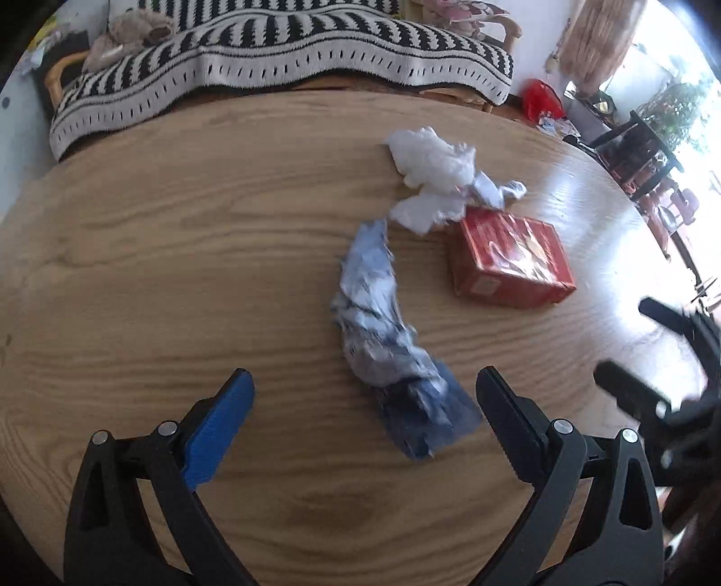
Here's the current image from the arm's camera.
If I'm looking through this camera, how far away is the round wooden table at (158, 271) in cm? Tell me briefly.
Maybe 13.7cm.

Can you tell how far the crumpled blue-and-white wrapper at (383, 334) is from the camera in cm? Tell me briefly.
10.7cm, roughly.

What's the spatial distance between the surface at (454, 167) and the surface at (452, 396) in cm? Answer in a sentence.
That's roughly 12.6cm.

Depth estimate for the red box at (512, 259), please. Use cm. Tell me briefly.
Close to 14.0cm.

